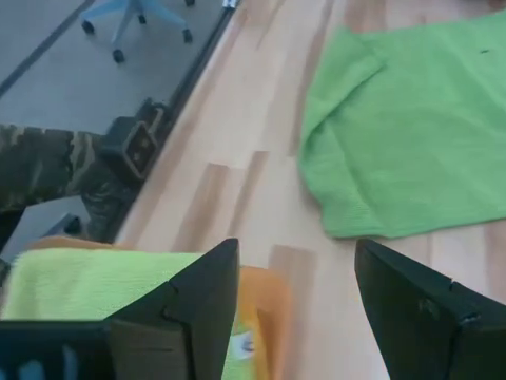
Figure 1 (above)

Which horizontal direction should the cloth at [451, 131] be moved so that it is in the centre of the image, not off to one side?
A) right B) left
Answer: B
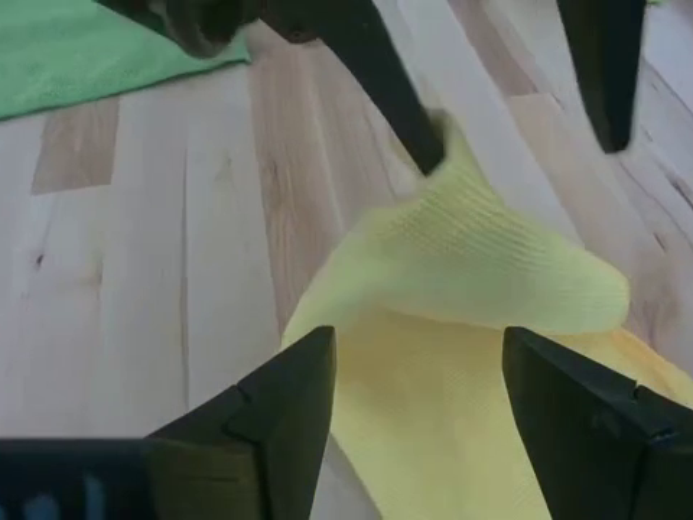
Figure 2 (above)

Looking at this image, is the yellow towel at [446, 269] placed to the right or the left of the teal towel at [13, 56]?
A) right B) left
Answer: A
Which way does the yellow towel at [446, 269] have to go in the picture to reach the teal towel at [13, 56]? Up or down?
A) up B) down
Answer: A
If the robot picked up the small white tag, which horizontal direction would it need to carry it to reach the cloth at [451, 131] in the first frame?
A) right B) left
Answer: A
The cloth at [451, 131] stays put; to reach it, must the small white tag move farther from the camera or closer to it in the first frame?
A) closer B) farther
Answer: B
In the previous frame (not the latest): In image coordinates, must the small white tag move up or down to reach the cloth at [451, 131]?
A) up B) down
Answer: A
